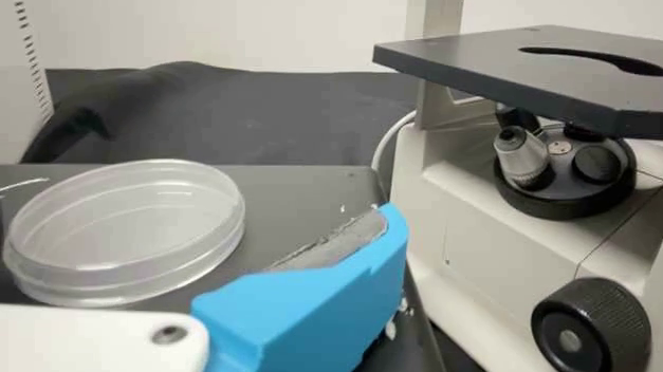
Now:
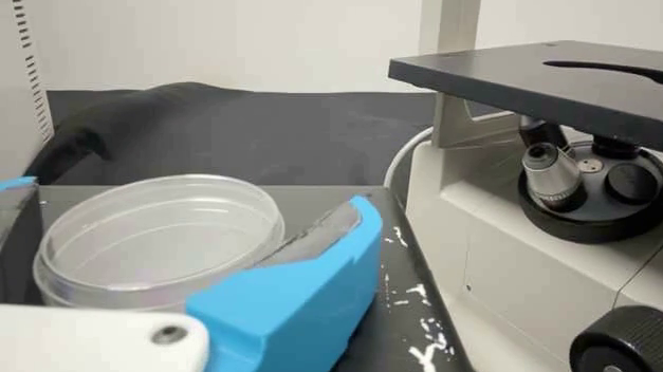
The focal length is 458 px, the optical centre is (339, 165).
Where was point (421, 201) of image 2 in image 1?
[404, 180]
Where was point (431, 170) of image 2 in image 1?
[414, 151]
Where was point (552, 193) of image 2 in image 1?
[521, 174]
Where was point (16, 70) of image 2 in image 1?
[14, 51]
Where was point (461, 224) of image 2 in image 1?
[442, 202]
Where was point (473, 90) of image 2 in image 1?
[449, 76]
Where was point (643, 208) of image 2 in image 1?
[606, 188]
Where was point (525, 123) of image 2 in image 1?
[500, 107]
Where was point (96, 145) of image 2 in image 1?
[95, 124]
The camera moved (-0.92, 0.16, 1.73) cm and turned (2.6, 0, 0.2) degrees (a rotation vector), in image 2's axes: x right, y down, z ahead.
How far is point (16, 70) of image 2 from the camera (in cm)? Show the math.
Match in image 1: (14, 51)
Lens distortion: small
Corrected for the turn = (14, 51) rotated by (-2.6, 0, -0.2) degrees = (17, 74)
Disparity in y = 74 - 70 = 4 px, too small to triangulate
Estimated depth ≈ 59.0 cm
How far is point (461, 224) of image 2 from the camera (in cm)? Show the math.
Match in image 1: (442, 202)
Lens distortion: small
Corrected for the turn = (442, 202) rotated by (-2.6, 0, -0.2) degrees = (443, 223)
Disparity in x = 443 - 461 = -18 px
Pixels from centre = 443 - 339 = 104 px
Depth = (focal length * move right - pixels from centre * move ahead) / disparity = (458 * (-0.92) - 104 * 1.73) / (-18) = (-421.36 - 179.92) / (-18) = -601.28 / (-18) = 33.4 cm
